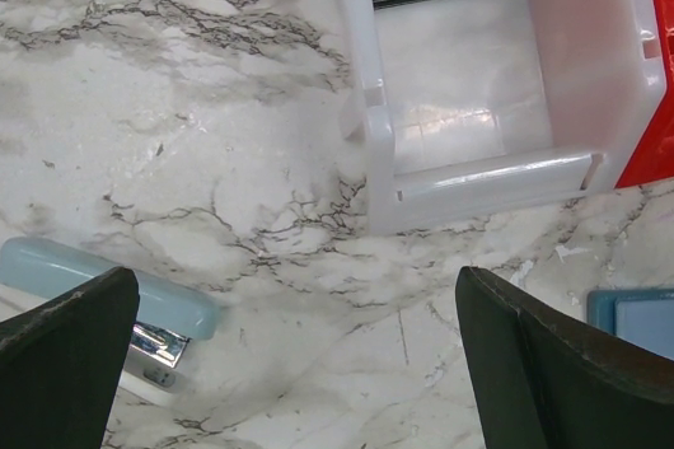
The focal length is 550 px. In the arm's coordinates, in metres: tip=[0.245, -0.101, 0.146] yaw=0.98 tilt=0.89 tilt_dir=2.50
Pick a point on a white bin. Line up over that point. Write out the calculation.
White bin: at (509, 75)
Going straight down, the gripper lands at: (292, 251)
Gap right in the picture ≈ 0.112 m
Gap up in the picture ≈ 0.092 m
Picture right, in the arm's axes = (cos(yaw), sin(yaw)) = (cos(0.98), sin(0.98)) = (0.557, 0.830)
Picture up, in the arm's axes = (-sin(yaw), cos(yaw)) = (-0.830, 0.557)
Move = gap right · picture right + gap up · picture up = 0.112 · (0.557, 0.830) + 0.092 · (-0.830, 0.557) = (-0.014, 0.144) m
Goal = tip + move = (0.245, -0.101) + (-0.014, 0.144) = (0.231, 0.043) m
Distance to move = √((-0.014)² + 0.144²) = 0.145 m
Lined up already (within 0.02 m)? 0.145 ≥ 0.02, so no
